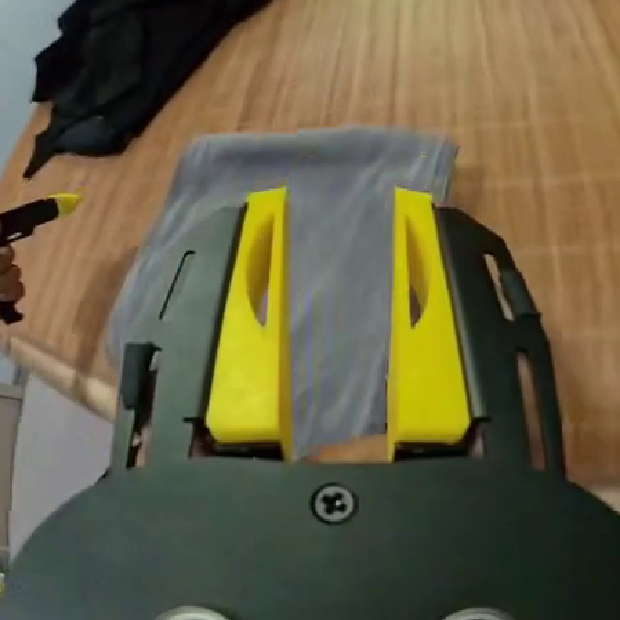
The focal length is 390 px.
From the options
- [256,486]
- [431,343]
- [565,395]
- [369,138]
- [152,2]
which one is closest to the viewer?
[256,486]

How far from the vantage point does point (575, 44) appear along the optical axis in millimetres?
280

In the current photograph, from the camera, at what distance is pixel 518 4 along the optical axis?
1.053 ft

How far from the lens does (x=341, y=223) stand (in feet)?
1.162

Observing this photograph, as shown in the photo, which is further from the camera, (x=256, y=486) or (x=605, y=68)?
(x=605, y=68)

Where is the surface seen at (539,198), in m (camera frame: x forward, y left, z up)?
(0.281, -0.195, 0.087)

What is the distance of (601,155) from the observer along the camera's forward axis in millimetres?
256

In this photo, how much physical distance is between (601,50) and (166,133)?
0.653m

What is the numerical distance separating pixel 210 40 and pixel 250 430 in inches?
30.28

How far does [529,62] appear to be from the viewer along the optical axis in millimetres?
305

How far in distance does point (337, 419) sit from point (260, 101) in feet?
1.419

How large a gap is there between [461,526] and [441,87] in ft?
1.382

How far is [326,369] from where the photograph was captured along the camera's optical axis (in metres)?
0.330

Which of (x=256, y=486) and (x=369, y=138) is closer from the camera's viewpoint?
(x=256, y=486)

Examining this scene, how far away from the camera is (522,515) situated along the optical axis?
1.92 inches

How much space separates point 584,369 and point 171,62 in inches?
30.92

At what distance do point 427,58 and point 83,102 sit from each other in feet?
2.771

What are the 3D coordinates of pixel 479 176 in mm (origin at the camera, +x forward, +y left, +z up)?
(312, -155, 116)

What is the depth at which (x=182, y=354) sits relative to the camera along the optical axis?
0.258ft

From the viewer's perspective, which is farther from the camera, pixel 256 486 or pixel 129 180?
pixel 129 180

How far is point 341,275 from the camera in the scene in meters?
0.344

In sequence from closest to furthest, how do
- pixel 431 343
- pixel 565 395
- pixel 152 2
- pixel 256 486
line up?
1. pixel 256 486
2. pixel 431 343
3. pixel 565 395
4. pixel 152 2

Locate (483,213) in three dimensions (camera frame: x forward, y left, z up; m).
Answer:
(0.304, -0.151, 0.079)
